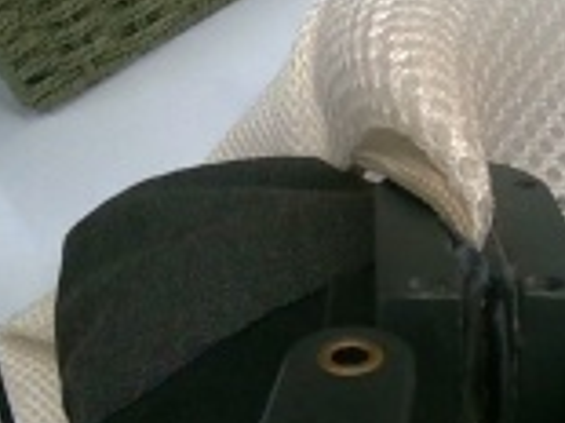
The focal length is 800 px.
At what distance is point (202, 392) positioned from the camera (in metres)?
0.076

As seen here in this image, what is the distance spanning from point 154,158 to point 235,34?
7.4 cm

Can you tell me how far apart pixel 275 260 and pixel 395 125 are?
0.027 m

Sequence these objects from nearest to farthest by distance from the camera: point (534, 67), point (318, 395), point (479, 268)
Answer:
point (318, 395), point (479, 268), point (534, 67)

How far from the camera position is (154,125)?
14.10 inches

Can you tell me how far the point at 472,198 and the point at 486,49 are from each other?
3.24 inches

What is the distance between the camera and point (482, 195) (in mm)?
94

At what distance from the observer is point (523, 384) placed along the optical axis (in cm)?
7.6

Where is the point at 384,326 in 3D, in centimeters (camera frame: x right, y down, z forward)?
(1.0, 1.1, 7.7)

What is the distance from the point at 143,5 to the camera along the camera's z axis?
360 mm

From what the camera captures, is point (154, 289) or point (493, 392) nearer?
point (493, 392)

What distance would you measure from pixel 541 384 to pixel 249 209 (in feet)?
0.201

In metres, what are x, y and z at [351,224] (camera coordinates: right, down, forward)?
(0.010, 0.002, 0.111)

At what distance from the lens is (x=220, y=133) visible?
34.8 cm

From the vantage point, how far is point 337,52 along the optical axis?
0.131 metres

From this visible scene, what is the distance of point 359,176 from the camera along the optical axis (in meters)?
0.121

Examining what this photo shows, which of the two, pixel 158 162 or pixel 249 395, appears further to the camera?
pixel 158 162
